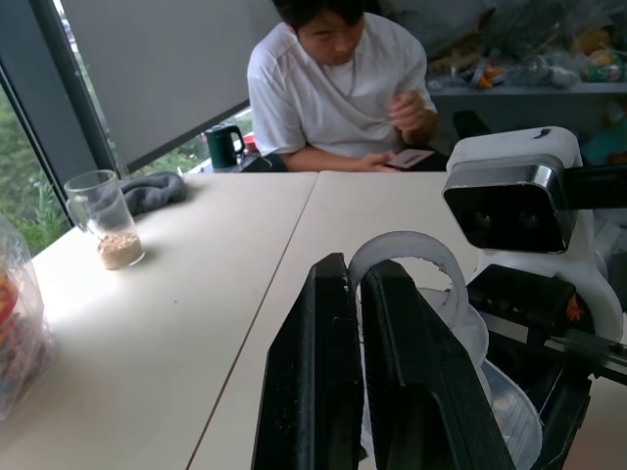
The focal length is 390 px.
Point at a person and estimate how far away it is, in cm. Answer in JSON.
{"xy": [344, 78], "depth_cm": 94.4}
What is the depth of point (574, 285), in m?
0.148
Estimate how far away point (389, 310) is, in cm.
7.1
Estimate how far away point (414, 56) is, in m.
0.982
